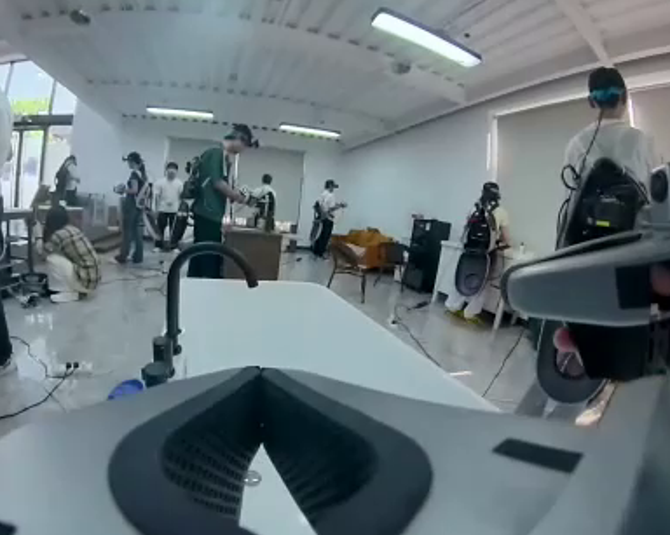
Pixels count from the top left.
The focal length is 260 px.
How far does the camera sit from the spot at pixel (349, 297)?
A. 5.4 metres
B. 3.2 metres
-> B
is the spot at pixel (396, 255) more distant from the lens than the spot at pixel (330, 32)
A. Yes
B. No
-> A
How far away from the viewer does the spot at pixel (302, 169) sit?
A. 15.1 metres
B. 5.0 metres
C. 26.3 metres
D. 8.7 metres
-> B
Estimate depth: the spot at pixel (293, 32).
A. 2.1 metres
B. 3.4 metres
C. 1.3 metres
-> A
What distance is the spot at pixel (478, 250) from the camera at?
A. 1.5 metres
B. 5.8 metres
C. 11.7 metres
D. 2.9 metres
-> D
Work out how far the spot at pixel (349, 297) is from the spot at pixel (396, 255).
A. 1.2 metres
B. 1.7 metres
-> A
